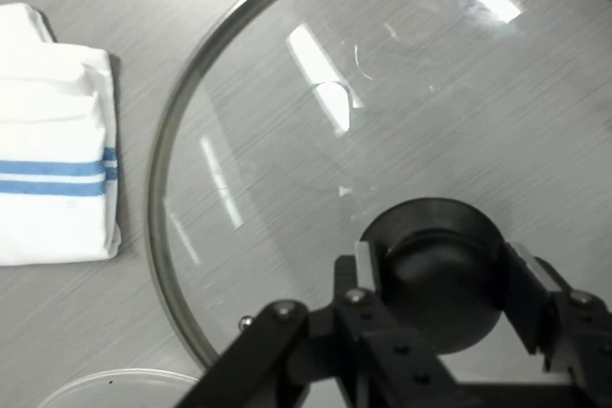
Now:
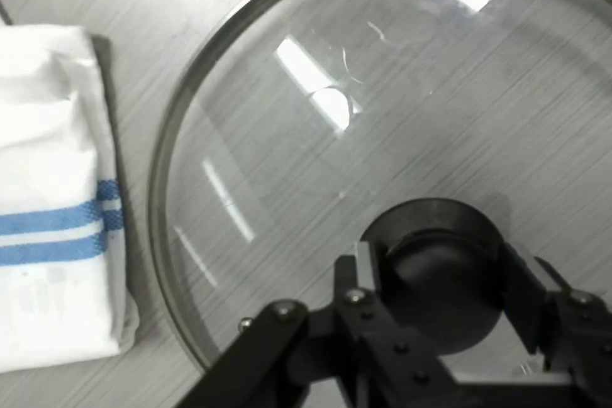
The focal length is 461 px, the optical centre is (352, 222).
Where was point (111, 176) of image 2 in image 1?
[112, 145]
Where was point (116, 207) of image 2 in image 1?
[113, 165]
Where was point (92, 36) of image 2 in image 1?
[109, 56]
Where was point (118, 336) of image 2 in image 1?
[108, 248]
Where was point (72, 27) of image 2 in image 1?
[96, 49]
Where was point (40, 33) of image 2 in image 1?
[76, 51]
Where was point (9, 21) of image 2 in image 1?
[54, 39]
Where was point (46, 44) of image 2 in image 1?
[79, 59]
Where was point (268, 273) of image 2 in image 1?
[210, 219]
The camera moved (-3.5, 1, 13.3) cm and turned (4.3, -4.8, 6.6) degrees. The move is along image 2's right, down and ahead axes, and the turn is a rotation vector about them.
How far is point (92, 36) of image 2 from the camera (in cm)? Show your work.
Same point in image 1: (109, 56)
Lens distortion: small
Corrected for the turn = (109, 56) rotated by (-4.3, 4.8, -6.6) degrees = (147, 125)
Shift in y = 125 - 36 = 89 px
Pixels from centre = 125 - 222 = -97 px
Depth = (focal length × move down - pixels from centre × move ahead) / shift = (461 × 1 - (-97) × 13.3) / 89 = (461 - (-1290.1)) / 89 = 1751.1 / 89 = 19.7 cm
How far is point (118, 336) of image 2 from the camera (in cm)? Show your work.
Same point in image 1: (108, 248)
Lens distortion: small
Corrected for the turn = (108, 248) rotated by (-4.3, 4.8, -6.6) degrees = (160, 306)
Shift in x = 160 - 118 = 42 px
Pixels from centre = 160 - 352 = -192 px
Depth = (focal length × move right - pixels from centre × move ahead) / shift = (461 × (-3.5) - (-192) × 13.3) / 42 = (-1613.5 - (-2553.6)) / 42 = 940.1 / 42 = 22.4 cm
